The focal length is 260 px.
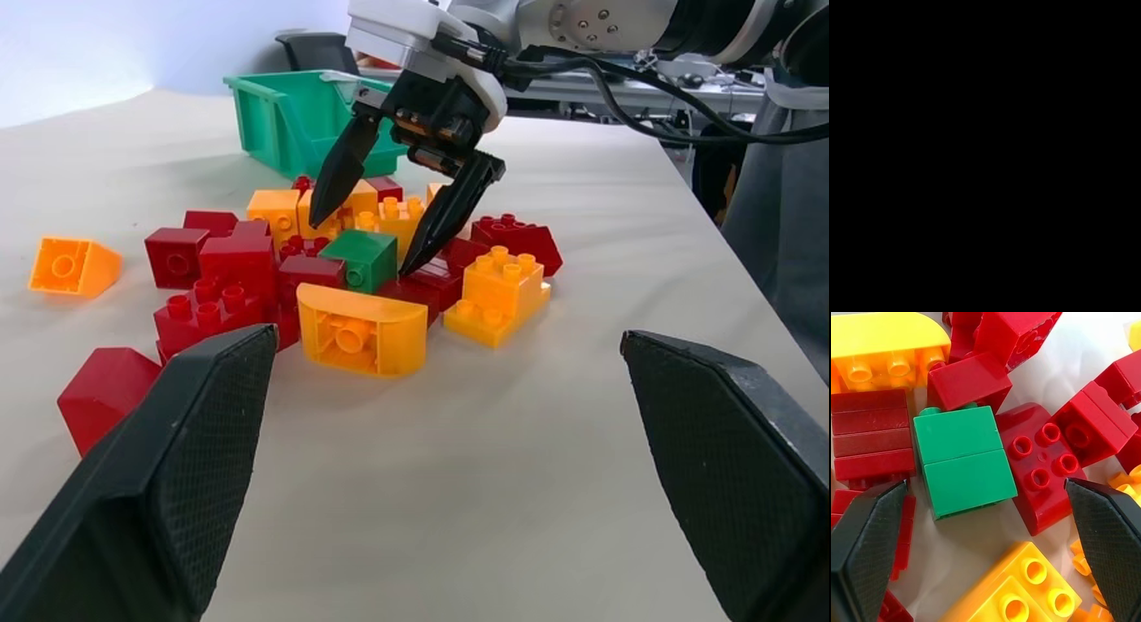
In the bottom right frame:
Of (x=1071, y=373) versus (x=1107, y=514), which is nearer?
(x=1107, y=514)

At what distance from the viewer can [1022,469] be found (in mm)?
107

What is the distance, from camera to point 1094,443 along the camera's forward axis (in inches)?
4.42

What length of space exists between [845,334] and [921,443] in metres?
0.048

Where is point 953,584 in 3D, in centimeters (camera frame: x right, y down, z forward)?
(-1.3, 4.9, 10.4)

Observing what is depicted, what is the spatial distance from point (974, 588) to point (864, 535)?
0.058 metres

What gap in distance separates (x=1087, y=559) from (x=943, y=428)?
6.7cm

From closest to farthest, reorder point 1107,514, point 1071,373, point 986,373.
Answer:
point 1107,514, point 986,373, point 1071,373

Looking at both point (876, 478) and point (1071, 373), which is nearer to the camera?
point (876, 478)

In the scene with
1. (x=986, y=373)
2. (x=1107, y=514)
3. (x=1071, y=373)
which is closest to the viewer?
(x=1107, y=514)

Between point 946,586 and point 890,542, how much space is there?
1.46 inches

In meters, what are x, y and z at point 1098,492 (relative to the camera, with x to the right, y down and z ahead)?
(0.036, 0.008, 0.082)

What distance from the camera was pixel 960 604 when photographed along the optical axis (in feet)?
0.323

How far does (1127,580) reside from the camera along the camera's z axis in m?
0.068

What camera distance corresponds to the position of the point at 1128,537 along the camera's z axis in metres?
0.066

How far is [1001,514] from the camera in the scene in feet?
0.384

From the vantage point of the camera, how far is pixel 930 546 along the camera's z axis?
0.347 ft

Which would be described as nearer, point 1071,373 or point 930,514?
point 930,514

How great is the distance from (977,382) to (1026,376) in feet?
0.170

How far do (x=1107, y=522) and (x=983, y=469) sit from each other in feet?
0.140

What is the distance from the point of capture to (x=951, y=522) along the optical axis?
0.362 feet

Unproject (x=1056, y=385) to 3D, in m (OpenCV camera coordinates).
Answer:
(0.040, -0.046, 0.147)

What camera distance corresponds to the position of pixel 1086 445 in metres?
0.115
